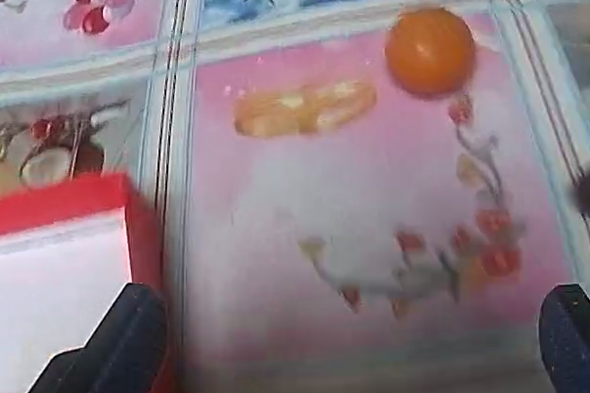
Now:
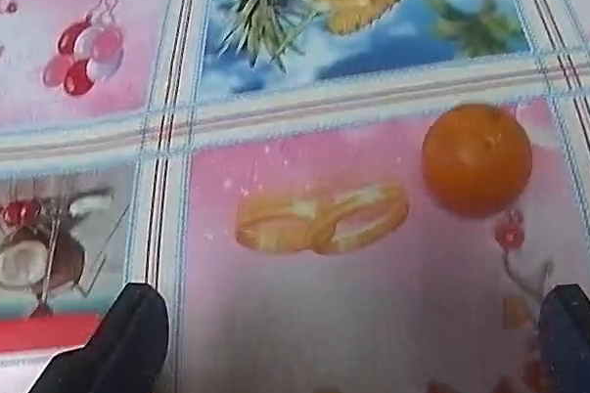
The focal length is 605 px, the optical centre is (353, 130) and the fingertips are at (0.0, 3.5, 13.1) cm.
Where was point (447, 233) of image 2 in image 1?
[409, 113]
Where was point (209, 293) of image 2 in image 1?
[212, 172]
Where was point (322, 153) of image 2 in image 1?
[305, 61]
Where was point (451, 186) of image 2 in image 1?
[411, 79]
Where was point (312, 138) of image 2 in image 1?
[297, 50]
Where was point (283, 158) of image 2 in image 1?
[273, 67]
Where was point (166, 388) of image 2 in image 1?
[175, 252]
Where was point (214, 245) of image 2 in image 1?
[216, 135]
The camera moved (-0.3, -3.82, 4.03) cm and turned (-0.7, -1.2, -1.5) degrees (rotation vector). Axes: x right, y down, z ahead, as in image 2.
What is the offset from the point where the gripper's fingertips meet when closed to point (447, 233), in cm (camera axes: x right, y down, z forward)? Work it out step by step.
In image 1: (409, 113)
Lens distortion: small
With the camera's turn undone = (409, 113) rotated by (0.7, 1.2, 1.5) degrees = (422, 107)
Disparity in y = 107 - 233 = -126 px
Pixels from centre = 107 - 130 = -23 px
Depth = (focal length * move down - pixels from centre * move ahead) / disparity = (605 * (-3.82) - (-23) * 4.03) / (-126) = (-2311.1 - (-92.69)) / (-126) = -2218.41 / (-126) = 17.6 cm
Right of the camera = (x - centre x) * depth / focal length = (447 - 353) * 17.6 / 605 = 2.7 cm
Down from the camera = (y - centre y) * depth / focal length = (233 - 130) * 17.6 / 605 = 3.0 cm
From the fingertips = (right, down, depth) - fingertips = (2.7, 3.0, 17.6) - (0.0, 3.5, 13.1) = (2.7, -0.5, 4.5) cm
Between the fingers? no
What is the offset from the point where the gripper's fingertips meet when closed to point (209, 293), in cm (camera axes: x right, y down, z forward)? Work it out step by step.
In image 1: (212, 172)
Lens distortion: small
With the camera's turn undone = (212, 172) rotated by (0.7, 1.2, 1.5) degrees = (224, 161)
Disparity in y = 161 - 293 = -132 px
Pixels from centre = 161 - 130 = 31 px
Depth = (focal length * move down - pixels from centre * move ahead) / disparity = (605 * (-3.82) - 31 * 4.03) / (-132) = (-2311.1 - 124.93) / (-132) = -2436.03 / (-132) = 18.5 cm
Right of the camera ~ -4.6 cm
Down from the camera ~ 5.2 cm
From the fingertips = (right, down, depth) - fingertips = (-4.6, 5.2, 18.5) - (0.0, 3.5, 13.1) = (-4.6, 1.7, 5.4) cm
Between the fingers? no
